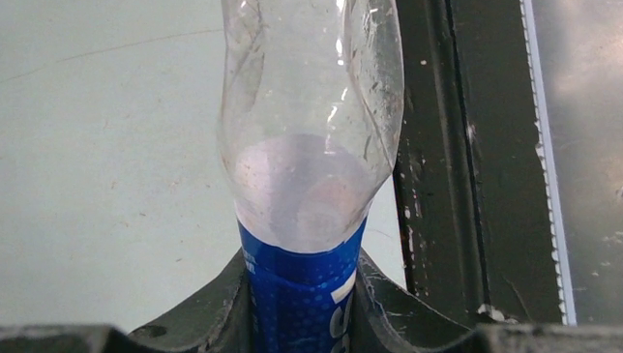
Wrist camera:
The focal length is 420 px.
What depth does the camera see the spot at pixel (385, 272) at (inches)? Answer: The distance between the camera and the spot at pixel (385, 272) comes out to 13.8 inches.
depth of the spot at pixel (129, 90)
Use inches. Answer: The depth of the spot at pixel (129, 90) is 14.6 inches.
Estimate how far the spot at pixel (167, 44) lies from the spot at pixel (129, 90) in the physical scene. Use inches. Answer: The estimated distance from the spot at pixel (167, 44) to the spot at pixel (129, 90) is 2.1 inches.
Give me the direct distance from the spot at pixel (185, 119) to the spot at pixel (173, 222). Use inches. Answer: Between the spot at pixel (185, 119) and the spot at pixel (173, 222), the distance is 3.6 inches.
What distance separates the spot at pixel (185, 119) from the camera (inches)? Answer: From where the picture was taken, the spot at pixel (185, 119) is about 14.4 inches away.
